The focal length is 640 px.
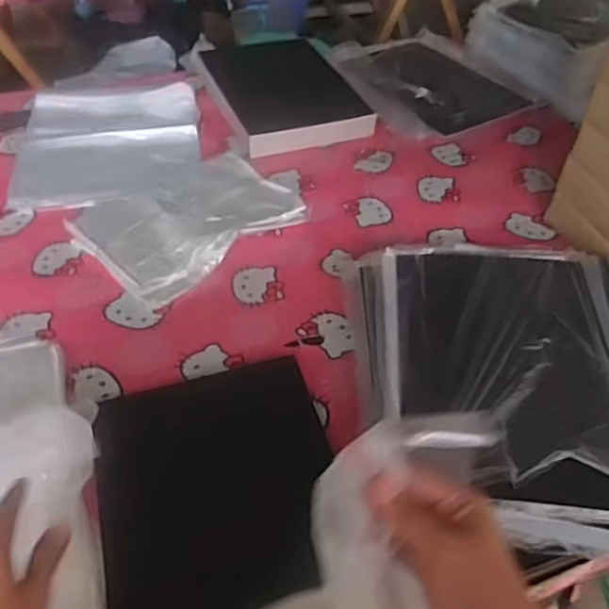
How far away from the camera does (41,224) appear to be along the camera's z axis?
1049mm

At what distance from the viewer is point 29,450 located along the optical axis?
2.154ft

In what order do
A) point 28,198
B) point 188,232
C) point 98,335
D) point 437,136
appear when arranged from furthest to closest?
point 437,136 → point 28,198 → point 188,232 → point 98,335

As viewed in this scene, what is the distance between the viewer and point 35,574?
438mm

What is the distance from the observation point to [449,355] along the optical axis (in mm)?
769

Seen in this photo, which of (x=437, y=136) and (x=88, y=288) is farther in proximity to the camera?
(x=437, y=136)

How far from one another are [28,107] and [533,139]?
3.470ft

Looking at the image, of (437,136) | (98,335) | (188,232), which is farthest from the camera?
(437,136)

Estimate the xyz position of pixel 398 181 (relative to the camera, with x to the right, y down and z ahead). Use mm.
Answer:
(172, -226, 1171)

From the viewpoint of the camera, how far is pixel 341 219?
1.078 meters

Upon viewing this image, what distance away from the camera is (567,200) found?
1.013 m

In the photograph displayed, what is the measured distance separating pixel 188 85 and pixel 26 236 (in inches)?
21.36

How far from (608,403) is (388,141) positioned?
709 millimetres

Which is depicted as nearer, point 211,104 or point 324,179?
point 324,179

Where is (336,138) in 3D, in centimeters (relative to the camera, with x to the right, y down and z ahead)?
(5.9, -30.9, 118.4)

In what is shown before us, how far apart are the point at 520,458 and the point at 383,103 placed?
84.1 cm

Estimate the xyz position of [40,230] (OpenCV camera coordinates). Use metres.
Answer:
(-0.430, -0.120, 1.037)

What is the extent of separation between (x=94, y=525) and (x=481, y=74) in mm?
1274

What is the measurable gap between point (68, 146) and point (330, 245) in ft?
1.887

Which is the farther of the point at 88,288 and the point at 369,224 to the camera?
the point at 369,224

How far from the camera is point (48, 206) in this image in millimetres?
1083

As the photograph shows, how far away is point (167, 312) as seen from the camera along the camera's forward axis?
904 mm

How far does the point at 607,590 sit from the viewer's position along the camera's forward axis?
1418mm
